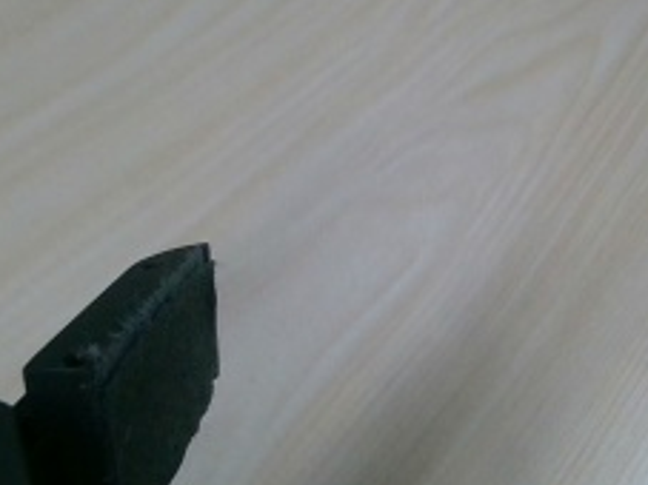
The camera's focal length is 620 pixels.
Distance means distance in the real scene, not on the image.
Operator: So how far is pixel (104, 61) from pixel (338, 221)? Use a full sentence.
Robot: The actual distance between pixel (104, 61) and pixel (338, 221) is close to 11.1 cm.
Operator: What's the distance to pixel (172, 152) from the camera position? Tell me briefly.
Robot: The range from the camera to pixel (172, 152) is 21.6 cm.
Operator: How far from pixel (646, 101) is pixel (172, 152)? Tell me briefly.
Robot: The estimated distance from pixel (646, 101) to pixel (172, 152) is 17.4 cm.
